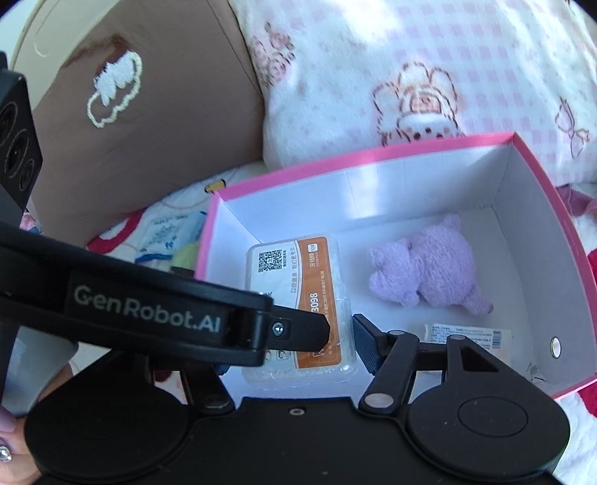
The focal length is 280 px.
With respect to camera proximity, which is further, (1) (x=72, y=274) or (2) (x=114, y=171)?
(2) (x=114, y=171)

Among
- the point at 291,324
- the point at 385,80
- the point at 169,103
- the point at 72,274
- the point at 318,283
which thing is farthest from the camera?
the point at 169,103

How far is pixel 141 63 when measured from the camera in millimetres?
248

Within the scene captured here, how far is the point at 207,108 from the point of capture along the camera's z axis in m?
0.310

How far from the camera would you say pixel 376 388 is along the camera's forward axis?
6.3 cm

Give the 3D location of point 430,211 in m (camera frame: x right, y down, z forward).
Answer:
(0.141, -0.048, 0.265)

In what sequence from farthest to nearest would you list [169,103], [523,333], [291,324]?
1. [169,103]
2. [523,333]
3. [291,324]

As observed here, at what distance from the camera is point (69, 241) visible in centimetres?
46.4

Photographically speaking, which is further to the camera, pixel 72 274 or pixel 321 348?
pixel 321 348

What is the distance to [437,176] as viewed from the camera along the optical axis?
0.218 metres

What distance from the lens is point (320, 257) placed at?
14.5 centimetres

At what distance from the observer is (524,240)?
19.0cm

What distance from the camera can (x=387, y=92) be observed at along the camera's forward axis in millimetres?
233

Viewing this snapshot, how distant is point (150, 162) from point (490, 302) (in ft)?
1.545

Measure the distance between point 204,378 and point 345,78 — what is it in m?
0.287

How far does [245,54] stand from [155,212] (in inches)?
11.97

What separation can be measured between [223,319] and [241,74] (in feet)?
1.092

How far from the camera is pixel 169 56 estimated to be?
0.816 feet

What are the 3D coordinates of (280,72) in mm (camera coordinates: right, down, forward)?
(-18, -206, 258)

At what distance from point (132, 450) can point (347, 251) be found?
27.0cm

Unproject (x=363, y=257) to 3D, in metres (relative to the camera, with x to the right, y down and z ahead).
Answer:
(0.069, 0.000, 0.279)

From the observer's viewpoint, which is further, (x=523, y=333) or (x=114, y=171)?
(x=114, y=171)

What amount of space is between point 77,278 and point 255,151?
1.215ft
